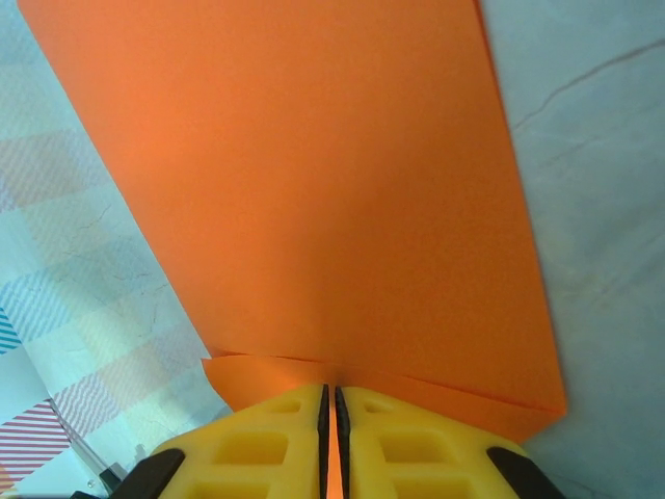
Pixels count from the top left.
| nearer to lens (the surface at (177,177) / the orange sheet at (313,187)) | the orange sheet at (313,187) |
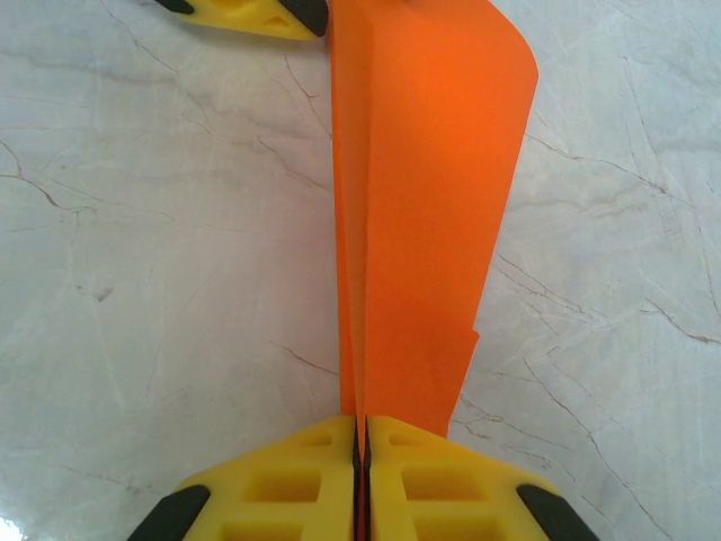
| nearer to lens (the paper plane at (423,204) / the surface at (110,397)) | the surface at (110,397) |
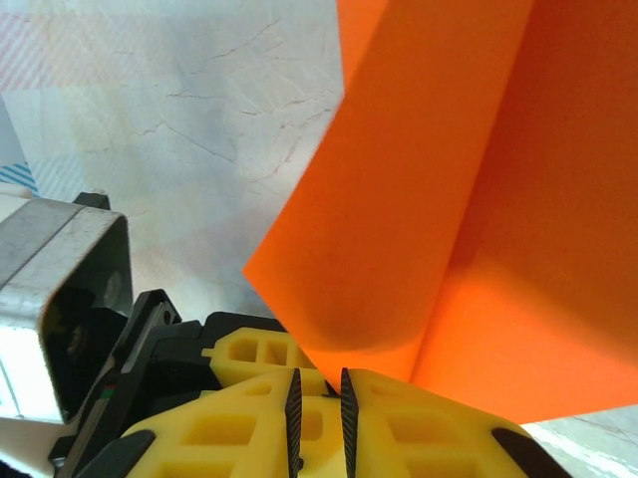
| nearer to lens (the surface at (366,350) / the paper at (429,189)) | the paper at (429,189) |
